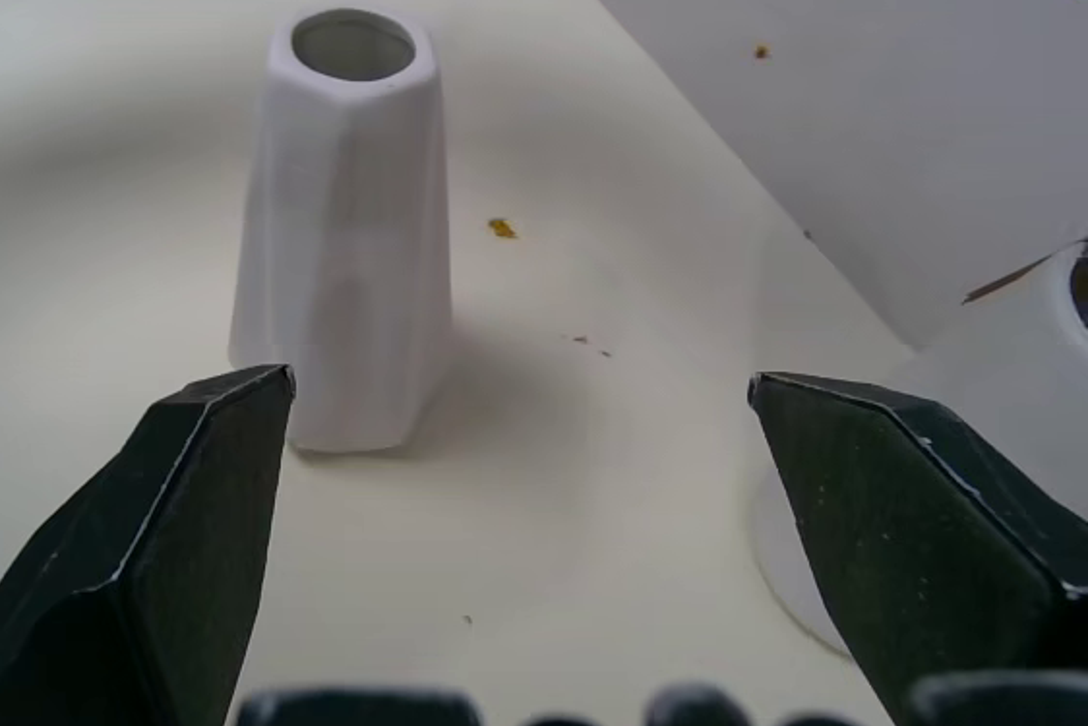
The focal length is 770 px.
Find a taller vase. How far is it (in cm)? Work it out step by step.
Position in the image: (345, 266)
Opposite edges: (244, 230), (446, 230)
Size in the image = 446 − 244 = 202 px
Actual size ≈ 5.7 cm
Distance from the camera = focal length × actual size / size in the image = 770 × 5.7 / 202 = 21.7 cm
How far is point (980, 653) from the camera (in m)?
0.064
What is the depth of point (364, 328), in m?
0.227
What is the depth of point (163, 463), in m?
0.069
